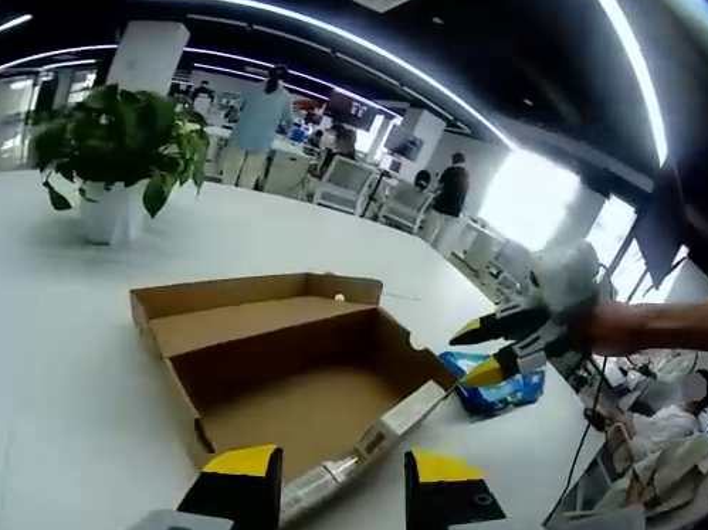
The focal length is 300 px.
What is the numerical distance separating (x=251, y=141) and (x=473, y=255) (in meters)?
3.54

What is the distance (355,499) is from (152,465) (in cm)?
20.1

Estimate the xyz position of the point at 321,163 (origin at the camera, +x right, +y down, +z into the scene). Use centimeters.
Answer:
(-32.3, -104.7, 293.4)

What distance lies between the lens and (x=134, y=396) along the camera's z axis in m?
0.22

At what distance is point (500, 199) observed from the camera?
470.6 cm

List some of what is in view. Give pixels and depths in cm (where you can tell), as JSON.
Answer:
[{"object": "blue pack", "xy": [501, 390]}, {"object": "white table", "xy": [4, 354]}, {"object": "plant", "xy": [118, 156], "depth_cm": 32.3}]

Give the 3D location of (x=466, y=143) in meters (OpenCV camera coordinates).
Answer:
(2.196, -2.468, 5.308)

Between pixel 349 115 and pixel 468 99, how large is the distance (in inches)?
92.37

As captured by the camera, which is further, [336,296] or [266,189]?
[266,189]

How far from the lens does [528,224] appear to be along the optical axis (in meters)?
4.22

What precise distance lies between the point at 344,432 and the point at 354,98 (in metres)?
3.34

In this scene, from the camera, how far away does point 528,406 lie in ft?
1.66

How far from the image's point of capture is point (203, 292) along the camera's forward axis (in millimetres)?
361

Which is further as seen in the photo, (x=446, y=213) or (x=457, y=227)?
(x=457, y=227)

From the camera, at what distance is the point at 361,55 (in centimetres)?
405.8

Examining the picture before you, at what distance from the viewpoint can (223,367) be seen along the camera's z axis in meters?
0.25

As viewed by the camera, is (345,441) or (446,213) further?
(446,213)

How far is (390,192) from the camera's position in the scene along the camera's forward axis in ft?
10.81
